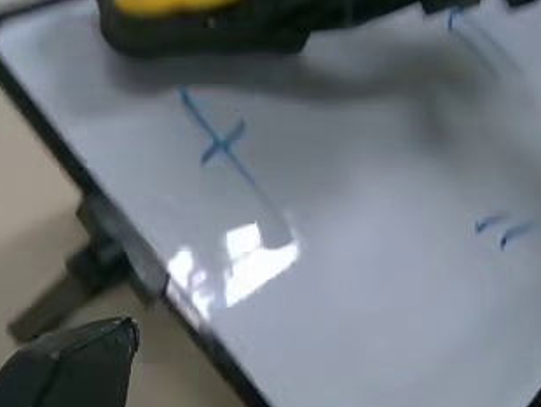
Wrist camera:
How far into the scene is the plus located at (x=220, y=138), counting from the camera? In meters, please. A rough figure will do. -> 0.21m
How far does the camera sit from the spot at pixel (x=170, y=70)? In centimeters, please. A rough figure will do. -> 21cm
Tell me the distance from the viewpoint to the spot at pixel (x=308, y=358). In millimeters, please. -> 188mm
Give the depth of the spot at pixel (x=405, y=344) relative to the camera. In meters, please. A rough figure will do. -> 0.20m
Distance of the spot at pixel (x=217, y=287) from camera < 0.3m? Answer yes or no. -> yes
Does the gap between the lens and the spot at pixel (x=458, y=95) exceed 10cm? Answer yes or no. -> yes
